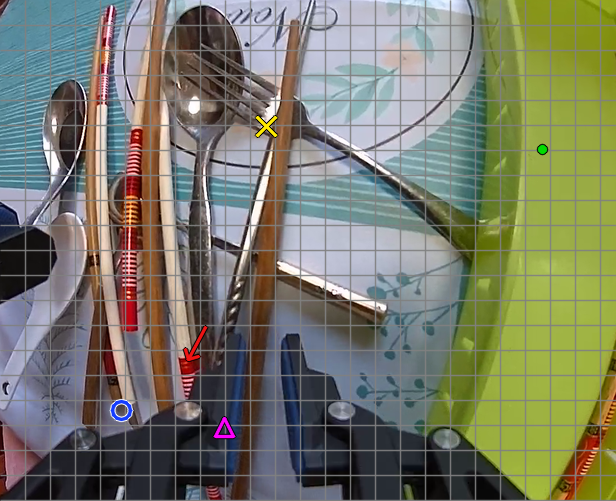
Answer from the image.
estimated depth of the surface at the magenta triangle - 7.4 cm
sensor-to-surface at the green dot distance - 11.8 cm
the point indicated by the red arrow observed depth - 13.0 cm
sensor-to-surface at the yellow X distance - 13.8 cm
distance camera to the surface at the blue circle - 14.6 cm
